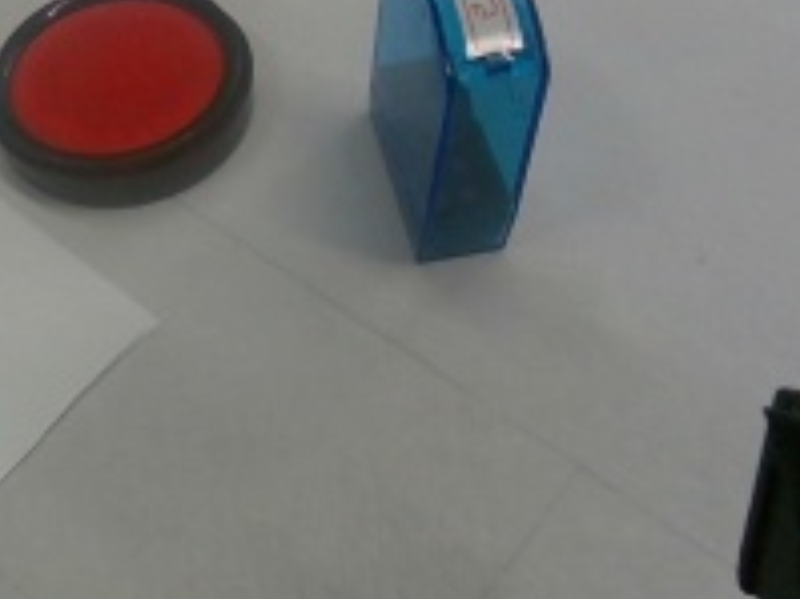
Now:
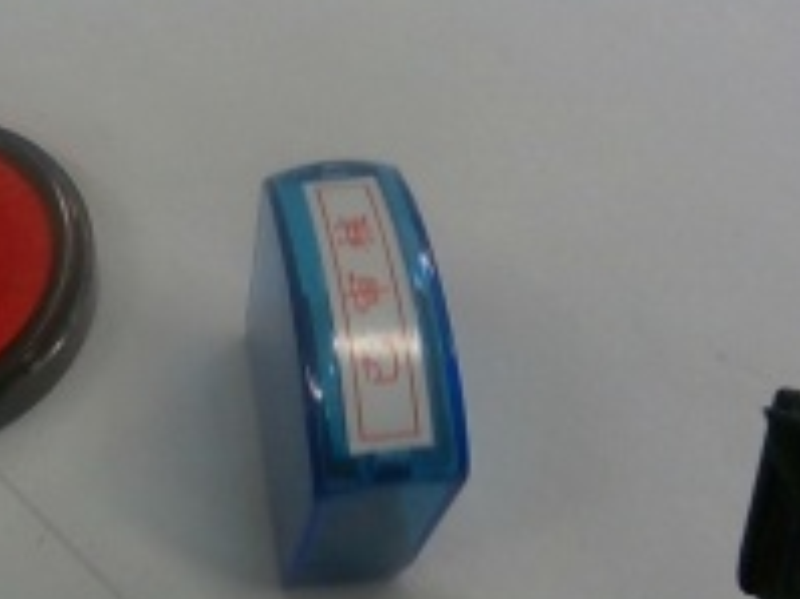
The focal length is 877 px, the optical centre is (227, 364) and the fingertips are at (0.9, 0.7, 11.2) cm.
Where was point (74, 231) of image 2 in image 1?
[235, 42]
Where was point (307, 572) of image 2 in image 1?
[434, 249]
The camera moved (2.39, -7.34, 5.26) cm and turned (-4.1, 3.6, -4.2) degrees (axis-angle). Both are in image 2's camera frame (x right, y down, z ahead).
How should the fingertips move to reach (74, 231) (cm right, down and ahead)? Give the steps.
In image 1: (235, 42)
Lens distortion: small
With the camera's turn undone = (235, 42) rotated by (4.1, -3.6, 4.2) degrees = (206, -32)
Shift in y = -32 - 231 = -263 px
Pixels from centre = -32 - 364 = -396 px
Depth = (focal length * move down - pixels from centre * move ahead) / shift = (877 * (-7.34) - (-396) * 5.26) / (-263) = (-6437.18 - (-2082.96)) / (-263) = -4354.22 / (-263) = 16.6 cm
Right of the camera = (x - centre x) * depth / focal length = (74 - 227) * 16.6 / 877 = -2.9 cm
Down from the camera = (y - centre y) * depth / focal length = (231 - 364) * 16.6 / 877 = -2.5 cm
From the fingertips = (right, down, depth) - fingertips = (-2.9, -2.5, 16.6) - (0.9, 0.7, 11.2) = (-3.8, -3.2, 5.4) cm
Between the fingers? no
